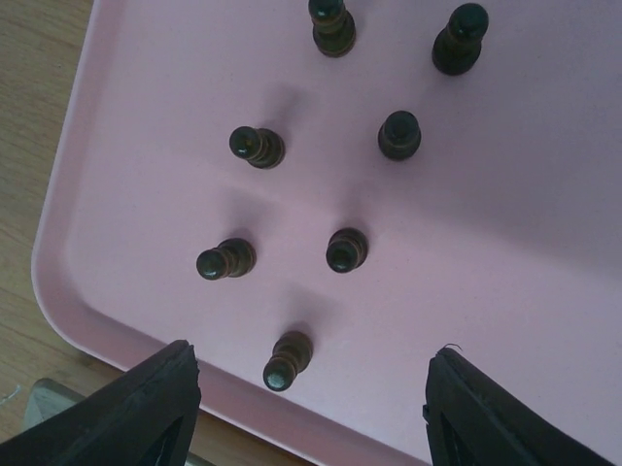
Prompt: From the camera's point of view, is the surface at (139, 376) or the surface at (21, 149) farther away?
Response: surface at (21, 149)

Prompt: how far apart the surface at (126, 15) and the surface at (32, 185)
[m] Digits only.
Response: 0.090

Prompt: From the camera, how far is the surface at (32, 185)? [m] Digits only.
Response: 0.177

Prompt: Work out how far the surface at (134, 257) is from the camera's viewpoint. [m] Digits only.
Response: 0.166

